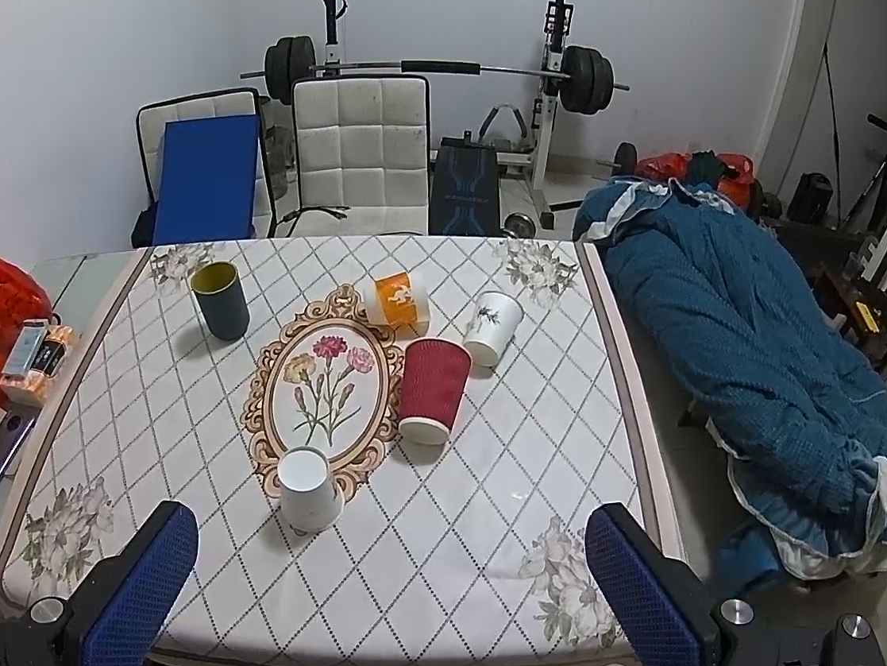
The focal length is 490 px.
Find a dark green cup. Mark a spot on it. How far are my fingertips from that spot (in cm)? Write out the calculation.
Where the fingertips would meet: at (392, 503), depth ≈ 12.9 cm
Dark green cup: at (219, 300), depth ≈ 66.9 cm
Ahead = object depth − fingertip depth = 66.9 − 12.9 = 54.0 cm
Right of the fingertips ≈ -24.3 cm
Down from the fingertips ≈ -13.3 cm
Total distance = √(ahead² + right² + down²) = √(54.0² + (-24.3)² + (-13.3)²) = 60.7 cm
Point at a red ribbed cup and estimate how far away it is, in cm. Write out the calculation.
Location: (430, 389)
Edge pixels: (426, 445), (441, 338)
Size in pixels = √((441 − 426)² + (445 − 338)²) = 108 px
Real size ≈ 13.3 cm
Depth = focal length × real size ÷ size in pixels = 490 × 13.3 ÷ 108 = 60.3 cm
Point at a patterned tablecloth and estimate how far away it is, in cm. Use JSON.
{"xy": [472, 464], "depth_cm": 59.4}
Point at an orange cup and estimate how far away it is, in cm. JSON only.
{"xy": [400, 300], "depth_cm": 69.3}
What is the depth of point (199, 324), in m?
0.761
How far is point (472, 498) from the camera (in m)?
0.565
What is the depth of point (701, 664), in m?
0.064
